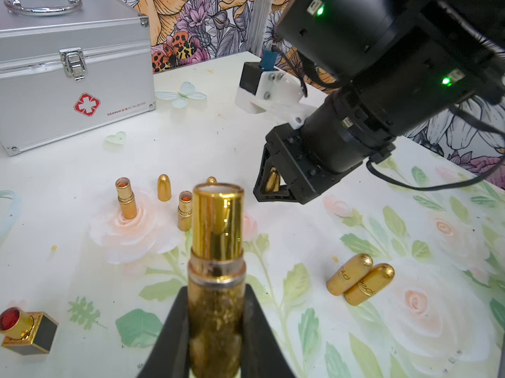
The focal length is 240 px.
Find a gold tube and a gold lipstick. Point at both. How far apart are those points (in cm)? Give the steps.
Gold tube: at (352, 271), depth ~ 24.8 cm
Gold lipstick: at (216, 270), depth ~ 6.9 cm
Offset in the image plane ~ 16.1 cm
Depth offset = 24.8 - 6.9 = 17.9 cm
Straight-line distance = sqrt(offset in the image plane**2 + depth offset**2) = sqrt(16.1**2 + 17.9**2) = 24.1 cm
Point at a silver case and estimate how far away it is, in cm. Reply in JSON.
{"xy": [10, 51], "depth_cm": 30.0}
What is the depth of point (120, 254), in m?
0.29
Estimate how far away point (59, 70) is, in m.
0.35
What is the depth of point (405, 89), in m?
0.15
